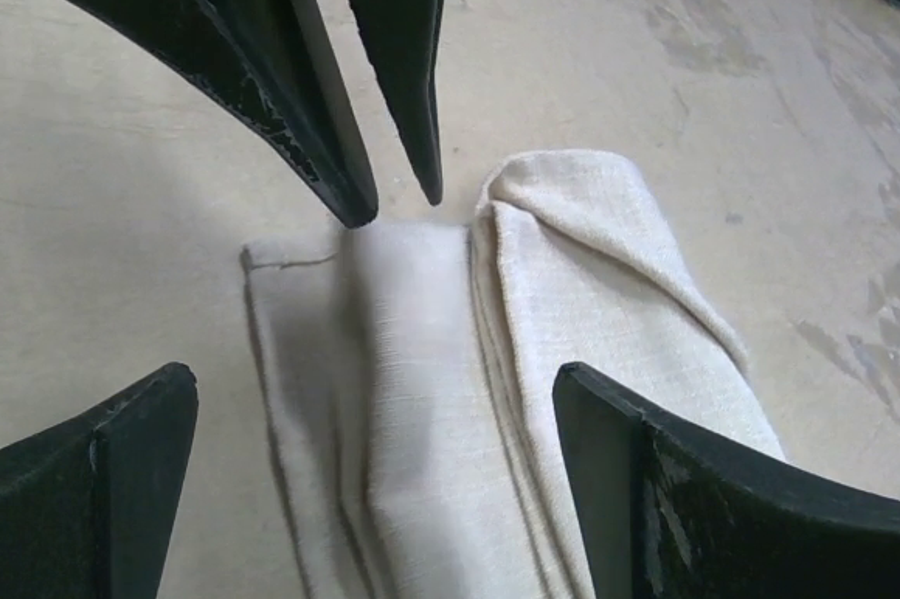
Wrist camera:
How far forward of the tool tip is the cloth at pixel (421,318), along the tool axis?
~4.0 centimeters
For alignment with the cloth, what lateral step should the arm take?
1.3 centimeters right
